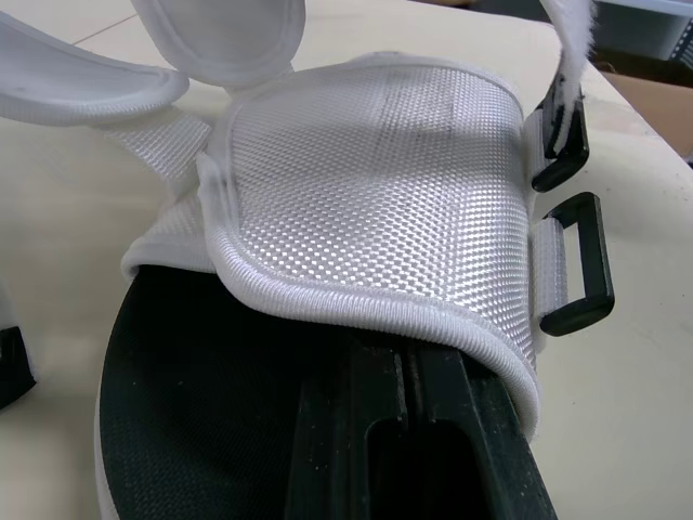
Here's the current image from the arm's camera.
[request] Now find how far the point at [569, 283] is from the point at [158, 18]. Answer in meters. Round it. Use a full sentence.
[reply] The actual distance between the point at [158, 18] and the point at [569, 283] is close to 0.13 meters.
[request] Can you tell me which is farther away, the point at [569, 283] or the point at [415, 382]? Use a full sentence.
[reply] Between the point at [569, 283] and the point at [415, 382], the greater distance from the camera belongs to the point at [569, 283].
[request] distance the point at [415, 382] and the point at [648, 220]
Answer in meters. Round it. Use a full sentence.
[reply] The distance from the point at [415, 382] to the point at [648, 220] is 0.19 meters.
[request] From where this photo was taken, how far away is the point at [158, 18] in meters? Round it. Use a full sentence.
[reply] The z-distance from the camera to the point at [158, 18] is 0.12 meters.
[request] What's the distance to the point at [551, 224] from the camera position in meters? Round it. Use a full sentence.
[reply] The estimated depth of the point at [551, 224] from the camera is 0.11 meters.
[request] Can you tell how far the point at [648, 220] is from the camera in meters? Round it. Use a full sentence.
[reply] The point at [648, 220] sits 0.20 meters from the camera.
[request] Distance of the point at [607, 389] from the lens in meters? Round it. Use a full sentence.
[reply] Along the camera's viewing axis, the point at [607, 389] is 0.12 meters out.
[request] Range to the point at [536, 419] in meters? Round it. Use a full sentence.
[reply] From the viewpoint of this photo, the point at [536, 419] is 0.08 meters away.
